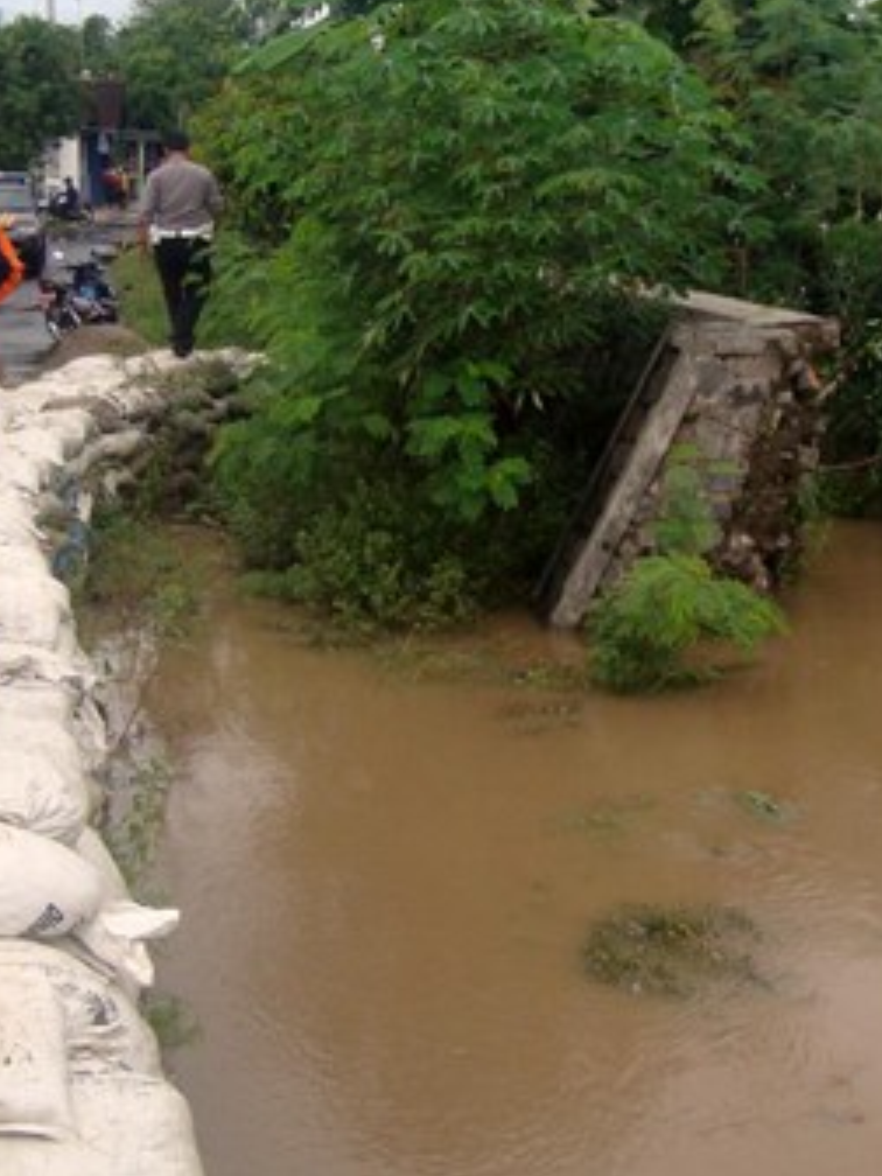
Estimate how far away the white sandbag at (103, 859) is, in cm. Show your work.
Edges: (81, 828), (127, 899)
Actual size ≈ 15.5 cm
Apparent size = √((127 - 81)² + (899 - 828)²) = 85 px
Focal length ≈ 1850 px
Depth = focal length · actual size / apparent size = 1850 · 15.5 / 85 = 337.4 cm
